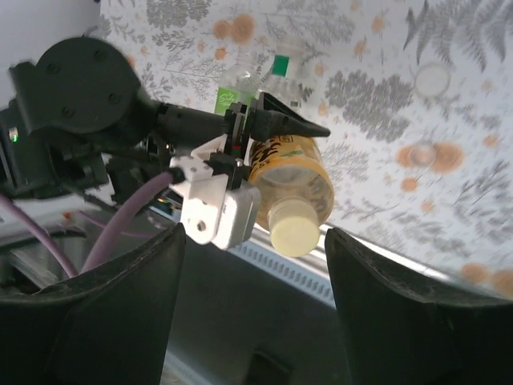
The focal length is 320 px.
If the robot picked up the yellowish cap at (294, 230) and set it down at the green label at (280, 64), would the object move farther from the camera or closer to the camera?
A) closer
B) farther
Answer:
B) farther
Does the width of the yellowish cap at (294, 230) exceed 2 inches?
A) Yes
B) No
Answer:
B) No
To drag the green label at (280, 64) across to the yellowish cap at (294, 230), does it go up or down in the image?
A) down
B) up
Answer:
A) down
